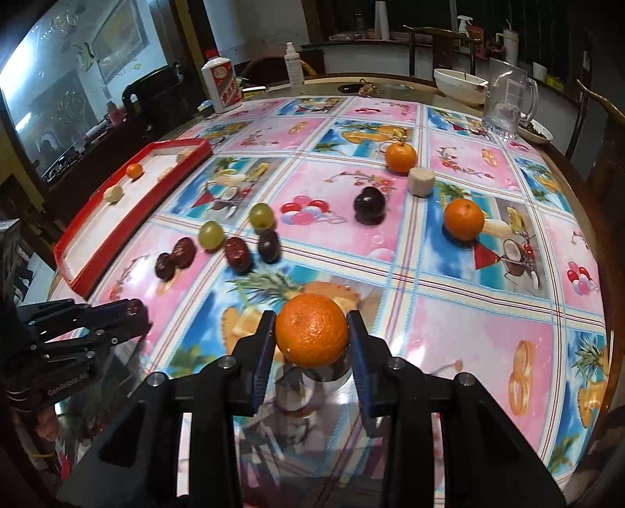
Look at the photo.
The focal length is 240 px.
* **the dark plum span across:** 3 cm
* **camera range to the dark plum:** 19 cm
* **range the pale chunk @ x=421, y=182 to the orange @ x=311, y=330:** 17 cm
